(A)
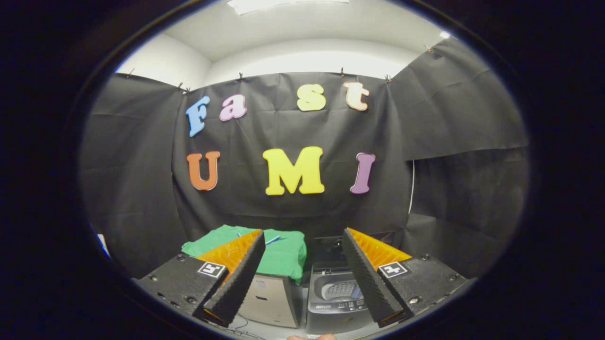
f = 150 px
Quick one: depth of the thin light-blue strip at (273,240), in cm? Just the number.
51

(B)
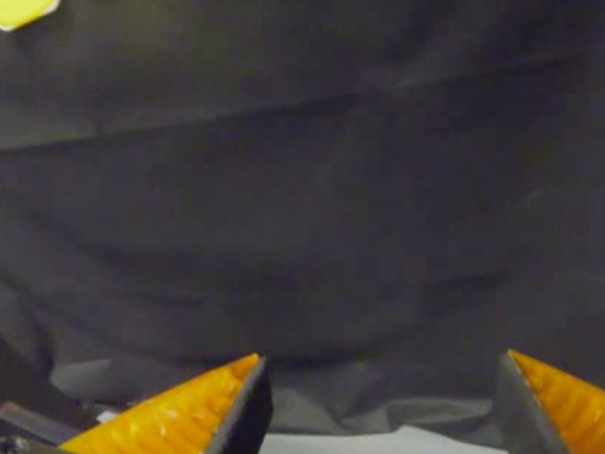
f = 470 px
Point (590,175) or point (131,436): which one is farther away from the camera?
point (590,175)

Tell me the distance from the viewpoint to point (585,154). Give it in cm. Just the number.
42

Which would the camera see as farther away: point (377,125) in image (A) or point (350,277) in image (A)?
point (377,125) in image (A)

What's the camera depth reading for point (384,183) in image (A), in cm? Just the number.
90

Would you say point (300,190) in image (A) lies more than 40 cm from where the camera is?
yes

